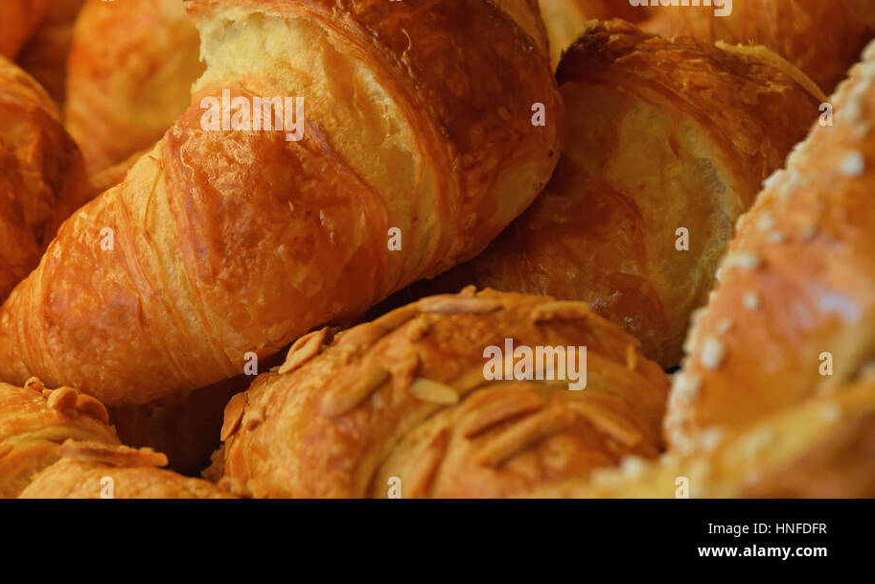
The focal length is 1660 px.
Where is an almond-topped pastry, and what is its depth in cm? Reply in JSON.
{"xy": [447, 405], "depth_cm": 29.0}
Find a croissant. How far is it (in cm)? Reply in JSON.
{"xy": [303, 179], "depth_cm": 32.7}
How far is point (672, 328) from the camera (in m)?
0.34
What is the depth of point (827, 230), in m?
0.26
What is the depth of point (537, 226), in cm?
35.5
